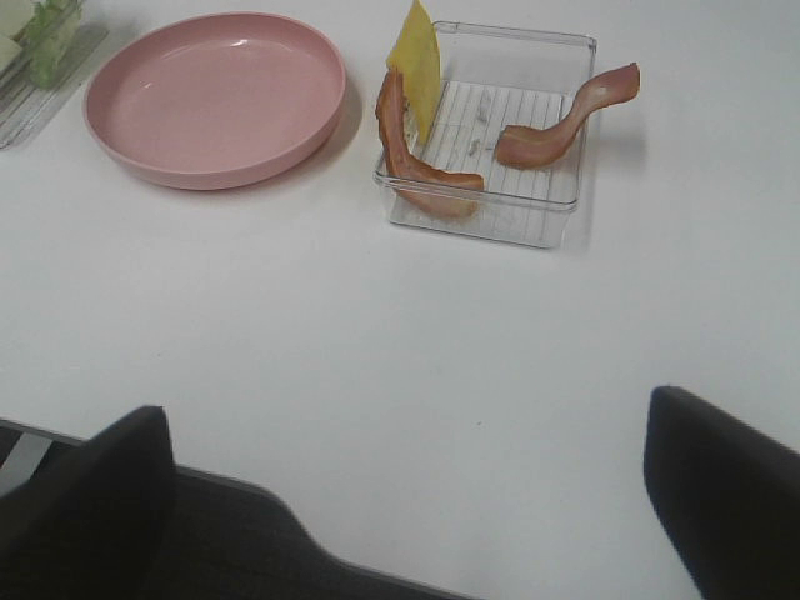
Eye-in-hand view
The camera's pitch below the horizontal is 56 degrees.
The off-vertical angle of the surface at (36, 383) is 90 degrees.
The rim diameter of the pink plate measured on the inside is 192 mm.
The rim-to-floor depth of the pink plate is 23 mm.
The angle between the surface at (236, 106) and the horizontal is 1 degree.
